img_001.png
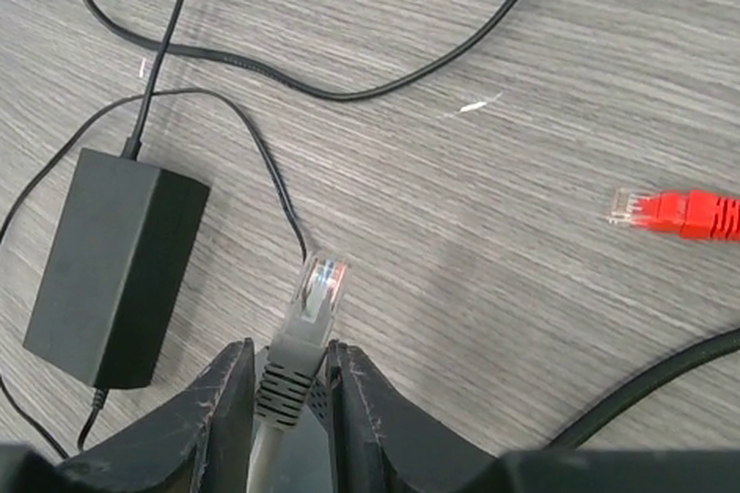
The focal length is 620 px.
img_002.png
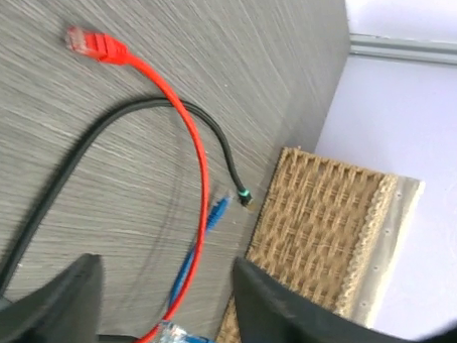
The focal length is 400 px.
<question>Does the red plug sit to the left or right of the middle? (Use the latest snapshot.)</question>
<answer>Left</answer>
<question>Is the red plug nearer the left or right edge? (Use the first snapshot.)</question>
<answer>Right</answer>
